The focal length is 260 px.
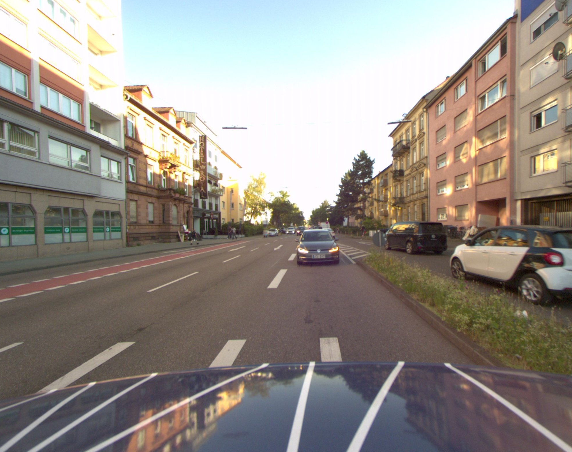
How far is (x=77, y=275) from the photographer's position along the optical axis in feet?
38.0

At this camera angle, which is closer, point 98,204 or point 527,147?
point 527,147

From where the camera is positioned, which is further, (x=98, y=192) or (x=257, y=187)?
(x=257, y=187)

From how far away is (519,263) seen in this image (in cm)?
484

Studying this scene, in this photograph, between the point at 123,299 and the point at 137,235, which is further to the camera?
the point at 137,235

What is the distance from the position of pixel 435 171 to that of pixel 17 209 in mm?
34250

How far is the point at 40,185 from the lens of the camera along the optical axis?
1641 cm

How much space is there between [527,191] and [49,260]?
28831 millimetres

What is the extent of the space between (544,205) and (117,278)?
2407cm

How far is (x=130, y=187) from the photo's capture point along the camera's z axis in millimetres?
24594

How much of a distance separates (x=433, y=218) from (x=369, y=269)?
24496mm

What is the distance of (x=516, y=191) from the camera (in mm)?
16483

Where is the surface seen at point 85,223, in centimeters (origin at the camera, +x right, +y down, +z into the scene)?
(-1384, -13, 1996)

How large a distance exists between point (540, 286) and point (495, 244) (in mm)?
1623

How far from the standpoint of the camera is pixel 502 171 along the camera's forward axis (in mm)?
17605

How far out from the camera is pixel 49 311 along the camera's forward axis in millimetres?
6423

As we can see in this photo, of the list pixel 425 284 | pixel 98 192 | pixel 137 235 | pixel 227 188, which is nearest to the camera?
pixel 425 284

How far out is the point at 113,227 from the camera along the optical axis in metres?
22.5

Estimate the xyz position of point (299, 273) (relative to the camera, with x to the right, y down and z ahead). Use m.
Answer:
(0.53, 1.72, 9.37)

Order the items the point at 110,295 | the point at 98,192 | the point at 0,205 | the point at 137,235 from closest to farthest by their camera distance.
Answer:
1. the point at 110,295
2. the point at 0,205
3. the point at 98,192
4. the point at 137,235

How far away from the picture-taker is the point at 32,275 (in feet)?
40.3

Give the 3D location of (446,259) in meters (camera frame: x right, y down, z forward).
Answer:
(8.11, 1.69, 12.40)

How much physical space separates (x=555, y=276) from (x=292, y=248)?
55.1 feet
